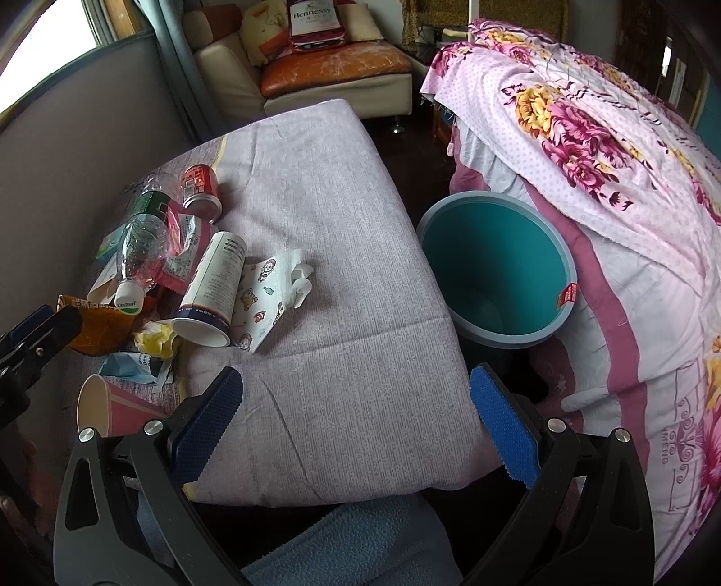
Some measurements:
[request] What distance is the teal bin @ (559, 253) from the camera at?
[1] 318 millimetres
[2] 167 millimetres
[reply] [1] 318 millimetres
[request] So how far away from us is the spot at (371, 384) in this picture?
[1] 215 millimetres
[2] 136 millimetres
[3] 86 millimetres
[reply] [1] 215 millimetres
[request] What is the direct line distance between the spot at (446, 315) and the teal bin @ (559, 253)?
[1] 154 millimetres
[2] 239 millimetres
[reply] [2] 239 millimetres
